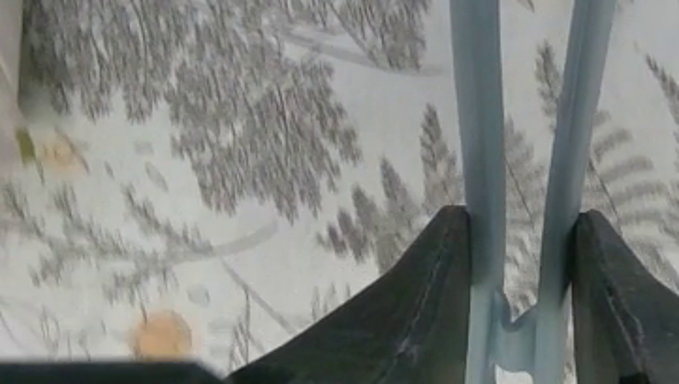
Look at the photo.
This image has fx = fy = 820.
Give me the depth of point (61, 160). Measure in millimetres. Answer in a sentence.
In this image, the depth of point (61, 160) is roughly 281 mm.

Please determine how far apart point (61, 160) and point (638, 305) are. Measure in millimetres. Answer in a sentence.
The 3D distance between point (61, 160) and point (638, 305) comes to 226 mm.

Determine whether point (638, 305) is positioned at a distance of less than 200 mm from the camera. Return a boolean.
true

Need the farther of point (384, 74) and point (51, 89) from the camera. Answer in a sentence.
Of point (384, 74) and point (51, 89), the camera is farther from point (51, 89).

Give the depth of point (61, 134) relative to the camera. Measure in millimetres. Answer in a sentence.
From the viewpoint of this photo, point (61, 134) is 280 mm away.

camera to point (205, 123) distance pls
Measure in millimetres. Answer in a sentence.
Measured from the camera, point (205, 123) is 260 mm away.

